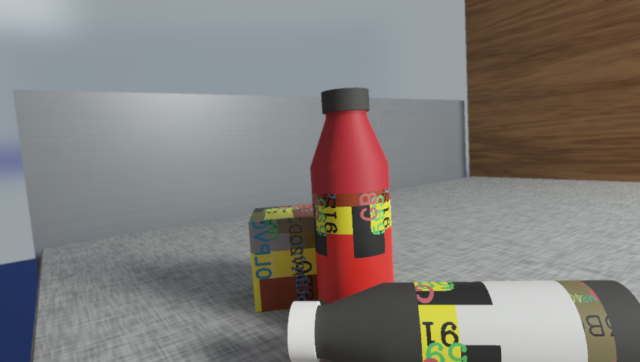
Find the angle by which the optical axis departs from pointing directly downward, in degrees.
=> 85
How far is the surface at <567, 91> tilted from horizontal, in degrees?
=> 90
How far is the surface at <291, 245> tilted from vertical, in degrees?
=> 0
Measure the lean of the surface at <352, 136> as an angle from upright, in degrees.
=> 22
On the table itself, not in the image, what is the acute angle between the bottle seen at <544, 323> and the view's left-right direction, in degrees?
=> 8
